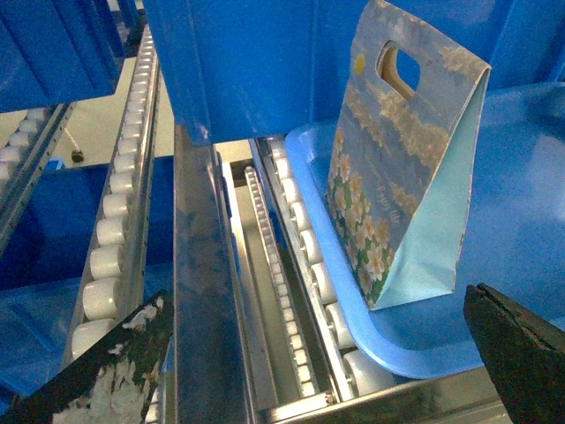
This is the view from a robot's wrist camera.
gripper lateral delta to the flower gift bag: 4.9 cm right
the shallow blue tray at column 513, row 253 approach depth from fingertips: 13.9 cm
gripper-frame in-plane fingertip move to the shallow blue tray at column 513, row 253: 15.9 cm right / 9.0 cm down
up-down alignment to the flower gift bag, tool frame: 0.4 cm up
